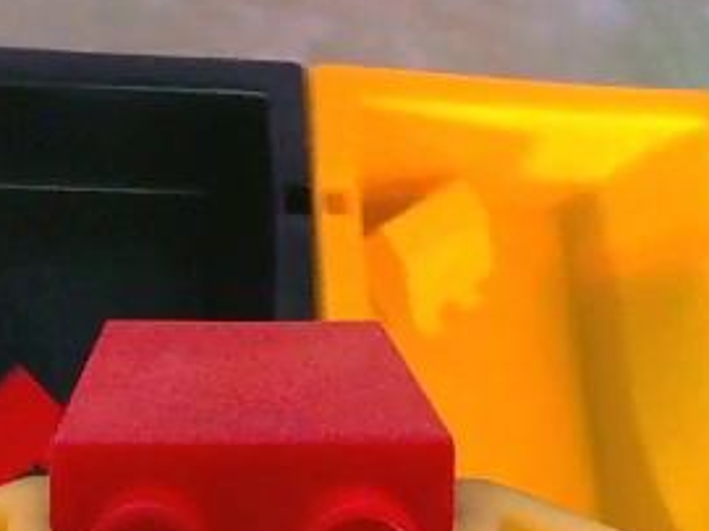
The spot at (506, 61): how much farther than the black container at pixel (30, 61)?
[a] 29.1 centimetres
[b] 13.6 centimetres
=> [b] 13.6 centimetres
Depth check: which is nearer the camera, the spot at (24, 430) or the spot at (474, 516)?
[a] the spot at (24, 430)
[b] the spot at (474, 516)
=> [b] the spot at (474, 516)
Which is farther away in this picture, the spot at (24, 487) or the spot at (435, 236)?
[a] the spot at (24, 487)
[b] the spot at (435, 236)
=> [b] the spot at (435, 236)
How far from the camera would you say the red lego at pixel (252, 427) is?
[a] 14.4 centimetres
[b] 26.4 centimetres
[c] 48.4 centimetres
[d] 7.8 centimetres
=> [d] 7.8 centimetres
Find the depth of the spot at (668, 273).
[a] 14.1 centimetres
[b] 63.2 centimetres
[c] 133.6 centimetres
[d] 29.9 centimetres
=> [d] 29.9 centimetres
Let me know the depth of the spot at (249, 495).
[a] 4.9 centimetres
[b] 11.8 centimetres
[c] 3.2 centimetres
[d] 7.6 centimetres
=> [d] 7.6 centimetres
